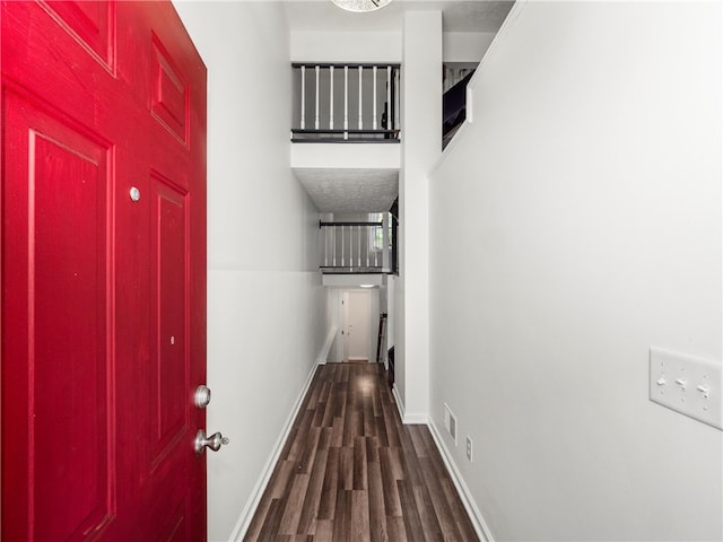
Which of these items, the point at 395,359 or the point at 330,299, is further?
the point at 330,299

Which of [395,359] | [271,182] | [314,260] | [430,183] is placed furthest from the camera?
[314,260]

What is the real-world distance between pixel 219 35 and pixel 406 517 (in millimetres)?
2606

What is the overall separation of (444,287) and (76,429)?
7.59 feet

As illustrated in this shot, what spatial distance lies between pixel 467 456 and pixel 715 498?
155 centimetres

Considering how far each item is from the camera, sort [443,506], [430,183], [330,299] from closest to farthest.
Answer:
[443,506] < [430,183] < [330,299]

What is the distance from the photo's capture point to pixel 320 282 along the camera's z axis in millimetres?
5641

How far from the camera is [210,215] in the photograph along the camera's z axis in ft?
4.60

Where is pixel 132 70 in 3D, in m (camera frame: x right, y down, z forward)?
(-0.46, -0.40, 0.69)

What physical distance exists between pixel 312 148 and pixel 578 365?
9.62ft

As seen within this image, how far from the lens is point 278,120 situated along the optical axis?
2.78 metres

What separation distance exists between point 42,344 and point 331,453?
2502 mm

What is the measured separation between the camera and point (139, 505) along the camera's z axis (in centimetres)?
71

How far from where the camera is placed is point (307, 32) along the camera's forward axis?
343 cm

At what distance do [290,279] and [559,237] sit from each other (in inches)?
96.2

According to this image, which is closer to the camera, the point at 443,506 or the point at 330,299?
the point at 443,506

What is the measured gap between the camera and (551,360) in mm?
1194

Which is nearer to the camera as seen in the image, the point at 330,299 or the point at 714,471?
the point at 714,471

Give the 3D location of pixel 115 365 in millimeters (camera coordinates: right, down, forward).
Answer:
(-458, 176, 642)

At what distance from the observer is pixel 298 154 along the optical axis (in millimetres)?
3316

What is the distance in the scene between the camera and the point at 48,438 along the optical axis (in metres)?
0.50

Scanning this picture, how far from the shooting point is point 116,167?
25.3 inches

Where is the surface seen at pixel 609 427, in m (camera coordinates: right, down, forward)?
(0.67, 0.42, 0.93)
